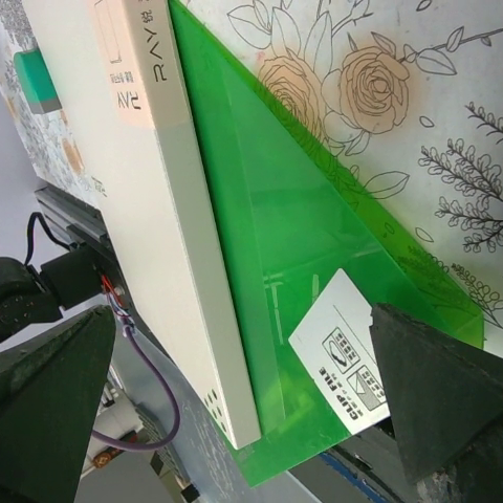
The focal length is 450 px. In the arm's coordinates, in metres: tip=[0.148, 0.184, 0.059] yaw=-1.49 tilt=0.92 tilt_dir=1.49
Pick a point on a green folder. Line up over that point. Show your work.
Green folder: pixel (306, 227)
Spot straight below the gripper: (337, 255)
Gap right in the picture ≈ -0.019 m
Gap up in the picture ≈ 0.000 m
Picture right, in the arm's axes = (cos(yaw), sin(yaw)) = (cos(-1.49), sin(-1.49)) = (0.081, -0.997)
Picture up, in the arm's axes = (-sin(yaw), cos(yaw)) = (0.997, 0.081)
Move = gap right × picture right + gap up × picture up = -0.019 × (0.081, -0.997) + 0.000 × (0.997, 0.081) = (-0.002, 0.019) m
Target = tip + move = (0.148, 0.184) + (-0.002, 0.019) = (0.146, 0.203) m
Length of the move = √((-0.002)² + 0.019²) = 0.019 m
Lined up before the move (within 0.02 m)? 0.019 < 0.02, so yes
